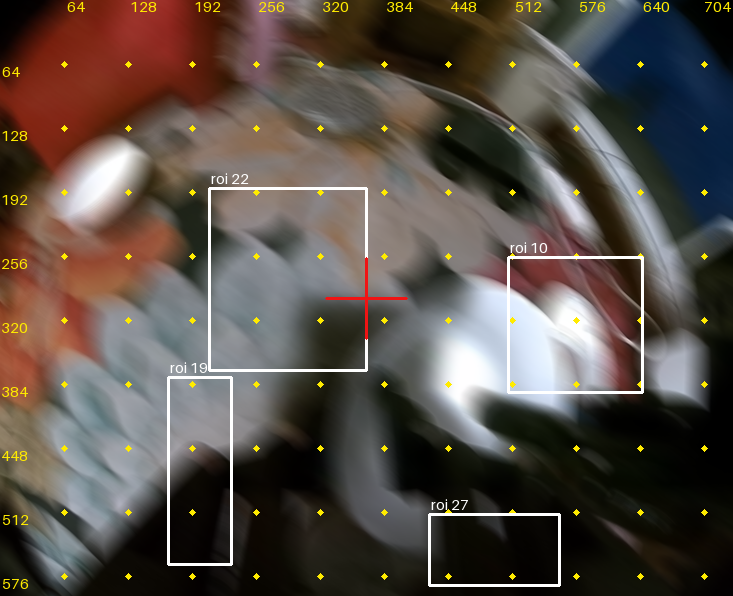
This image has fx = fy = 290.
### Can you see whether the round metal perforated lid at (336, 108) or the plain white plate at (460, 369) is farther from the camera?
The round metal perforated lid

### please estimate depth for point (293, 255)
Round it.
26 centimeters

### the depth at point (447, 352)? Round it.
14 centimeters

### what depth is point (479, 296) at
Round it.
11 centimeters

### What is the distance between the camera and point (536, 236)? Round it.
40 centimeters

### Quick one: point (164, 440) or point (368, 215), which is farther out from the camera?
Point (368, 215)

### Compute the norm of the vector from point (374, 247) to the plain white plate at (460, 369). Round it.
18 centimeters

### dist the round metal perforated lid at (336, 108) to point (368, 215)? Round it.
16 centimeters

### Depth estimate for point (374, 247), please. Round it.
29 centimeters

